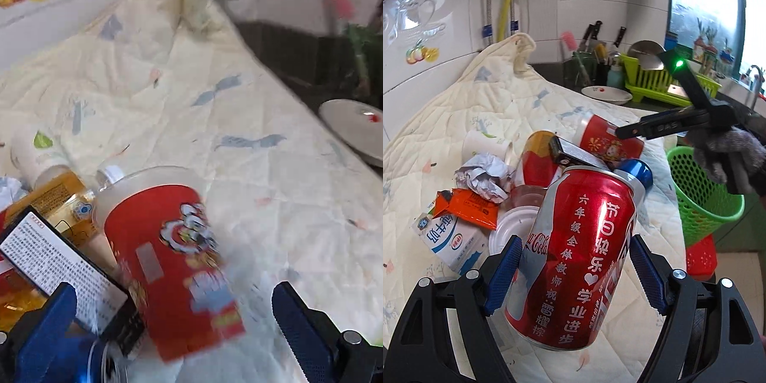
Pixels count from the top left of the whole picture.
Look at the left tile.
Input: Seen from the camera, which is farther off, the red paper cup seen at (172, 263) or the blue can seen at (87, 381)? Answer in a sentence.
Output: The red paper cup, it's more distant.
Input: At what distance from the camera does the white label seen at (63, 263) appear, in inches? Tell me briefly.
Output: Depth: 6.3 in.
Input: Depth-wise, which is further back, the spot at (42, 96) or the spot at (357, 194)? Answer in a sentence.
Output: That would be the spot at (42, 96).
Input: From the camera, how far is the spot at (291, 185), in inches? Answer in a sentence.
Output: It's 10.5 in away.
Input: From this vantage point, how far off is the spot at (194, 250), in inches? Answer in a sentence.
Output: It's about 5.8 in away.
